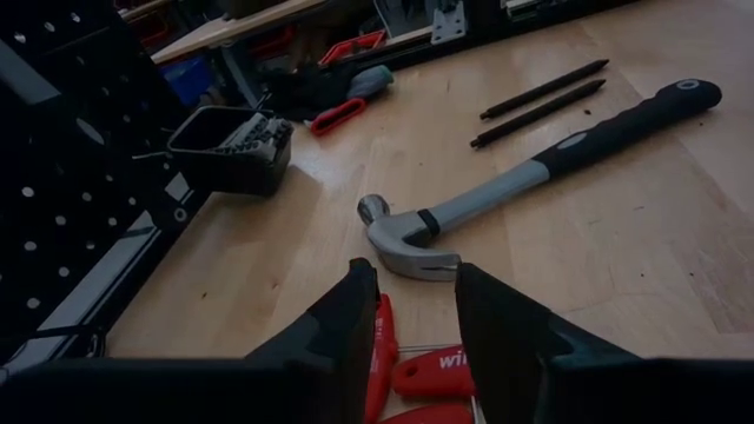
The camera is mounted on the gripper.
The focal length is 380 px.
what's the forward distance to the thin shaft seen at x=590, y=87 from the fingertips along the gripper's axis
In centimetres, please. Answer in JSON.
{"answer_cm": 28.8}
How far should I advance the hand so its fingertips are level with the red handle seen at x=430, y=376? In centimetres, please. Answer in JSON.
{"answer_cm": 6.2}
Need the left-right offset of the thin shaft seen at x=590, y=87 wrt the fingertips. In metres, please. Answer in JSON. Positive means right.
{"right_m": 0.192}
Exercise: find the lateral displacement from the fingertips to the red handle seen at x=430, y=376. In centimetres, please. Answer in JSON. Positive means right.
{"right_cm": 1.6}
